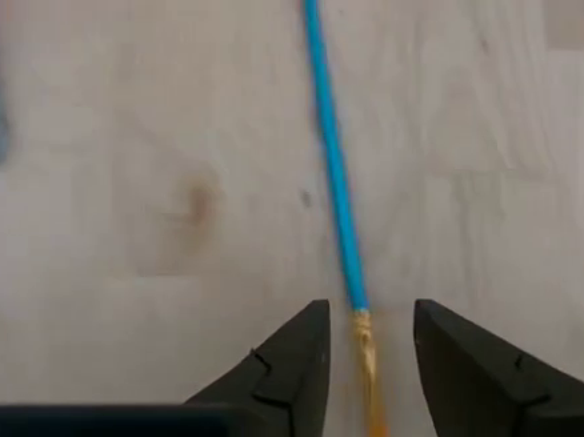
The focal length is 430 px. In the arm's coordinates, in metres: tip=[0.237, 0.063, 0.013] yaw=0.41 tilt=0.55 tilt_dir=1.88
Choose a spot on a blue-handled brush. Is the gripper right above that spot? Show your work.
Blue-handled brush: at (348, 248)
Where the gripper would land: (360, 316)
Gap right in the image ≈ -0.003 m
Gap up in the image ≈ 0.020 m
Image right, in the arm's axes = (cos(yaw), sin(yaw)) = (cos(0.41), sin(0.41)) = (0.917, 0.399)
Image up, in the arm's axes = (-sin(yaw), cos(yaw)) = (-0.399, 0.917)
Move = gap right × image right + gap up × image up = -0.003 × (0.917, 0.399) + 0.020 × (-0.399, 0.917) = (-0.011, 0.017) m
New position = tip + move = (0.237, 0.063) + (-0.011, 0.017) = (0.226, 0.080) m
Distance to move = √((-0.011)² + 0.017²) = 0.02025 m
Lined up (within 0.02 m)? 0.02025 ≥ 0.02, so no
